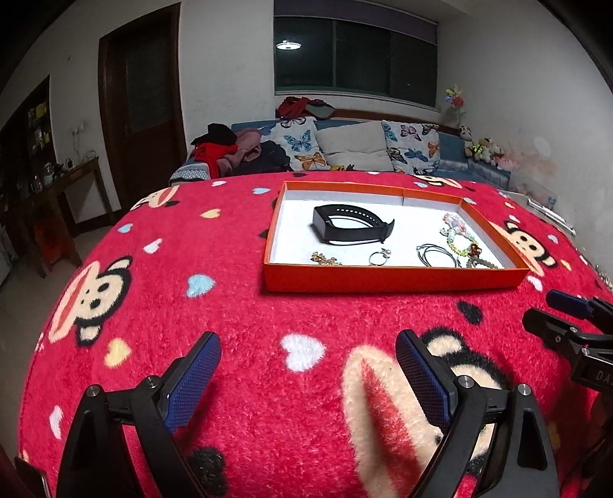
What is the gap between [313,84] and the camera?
79.81 inches

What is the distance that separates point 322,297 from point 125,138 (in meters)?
2.543

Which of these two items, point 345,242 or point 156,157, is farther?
point 156,157

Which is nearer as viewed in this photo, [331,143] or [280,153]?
[280,153]

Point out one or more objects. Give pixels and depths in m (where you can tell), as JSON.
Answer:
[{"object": "orange tray", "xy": [390, 278], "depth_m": 0.187}, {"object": "sofa", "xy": [365, 122], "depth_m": 1.588}, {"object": "black wristband", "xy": [351, 228]}, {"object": "dark door", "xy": [141, 126], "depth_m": 1.540}, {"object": "ring", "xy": [379, 258]}, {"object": "red monkey-print blanket", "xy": [191, 326], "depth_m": 0.172}]

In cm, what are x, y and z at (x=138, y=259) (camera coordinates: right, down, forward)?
(-21.3, -0.9, 24.2)

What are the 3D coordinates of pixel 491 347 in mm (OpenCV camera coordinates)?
(156, 69, 146)

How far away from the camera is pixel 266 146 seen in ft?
4.634

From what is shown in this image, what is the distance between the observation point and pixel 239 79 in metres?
1.393

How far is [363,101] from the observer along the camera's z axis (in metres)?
2.054

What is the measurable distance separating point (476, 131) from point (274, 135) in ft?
6.839

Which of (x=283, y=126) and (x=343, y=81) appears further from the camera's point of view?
(x=343, y=81)

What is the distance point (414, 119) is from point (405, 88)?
1.530 feet

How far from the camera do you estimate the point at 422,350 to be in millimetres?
89

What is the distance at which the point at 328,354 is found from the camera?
15.5 cm

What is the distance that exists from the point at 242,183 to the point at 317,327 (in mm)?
360

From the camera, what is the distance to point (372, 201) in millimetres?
339

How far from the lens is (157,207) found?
0.366 metres
